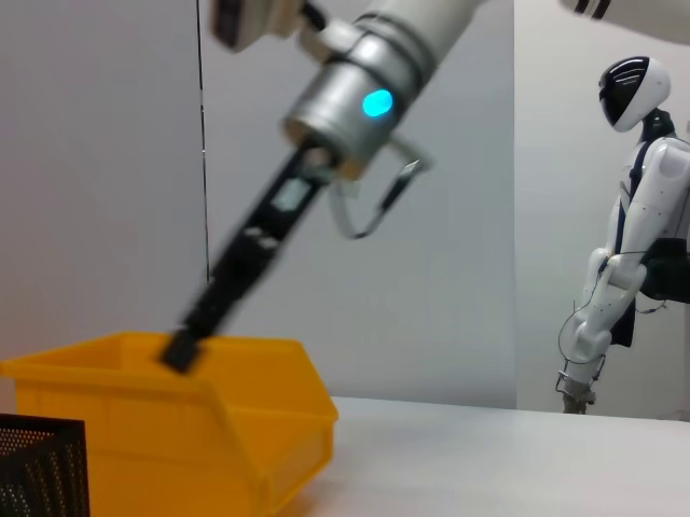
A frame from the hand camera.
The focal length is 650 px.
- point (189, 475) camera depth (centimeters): 44
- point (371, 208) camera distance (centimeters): 82
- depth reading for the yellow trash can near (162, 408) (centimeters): 44
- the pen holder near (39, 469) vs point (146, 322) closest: pen holder near (39, 469)
